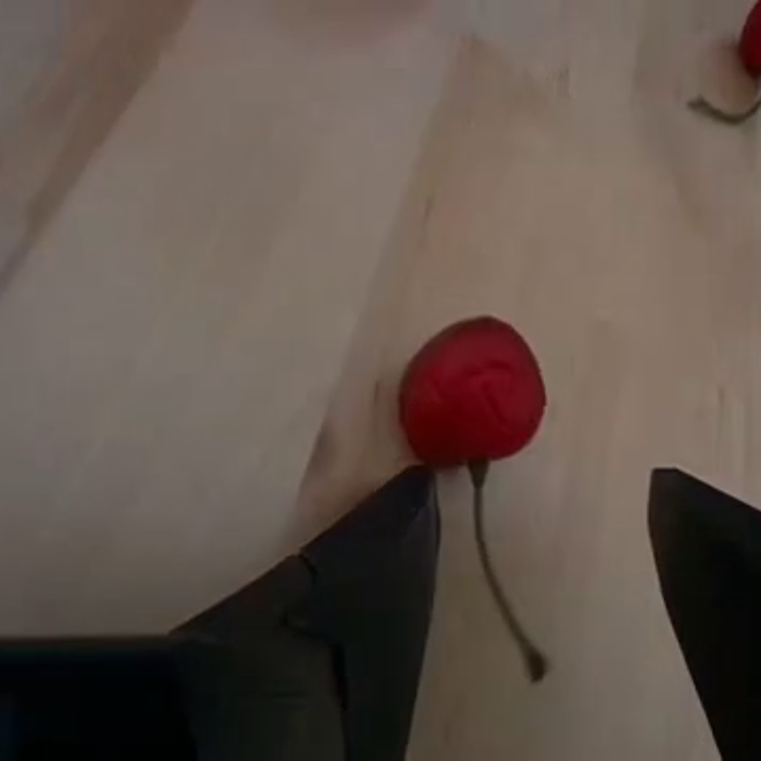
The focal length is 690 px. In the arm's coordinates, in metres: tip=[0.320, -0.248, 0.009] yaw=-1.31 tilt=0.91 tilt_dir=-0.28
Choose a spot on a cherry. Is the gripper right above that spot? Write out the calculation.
Cherry: at (474, 392)
Spot straight below the gripper: (497, 520)
Error right in the picture: about -0.015 m
Error up in the picture: about 0.015 m
Picture right, in the arm's axes = (cos(yaw), sin(yaw)) = (cos(-1.31), sin(-1.31)) = (0.258, -0.966)
Picture up, in the arm's axes = (-sin(yaw), cos(yaw)) = (0.966, 0.258)
Move = error right * picture right + error up * picture up = -0.015 * (0.258, -0.966) + 0.015 * (0.966, 0.258) = (0.011, 0.018) m
New position = tip + move = (0.320, -0.248) + (0.011, 0.018) = (0.331, -0.230) m
Length of the move = sqrt(0.011^2 + 0.018^2) = 0.021 m
Lined up (within 0.02 m)? 0.021 >= 0.02, so no
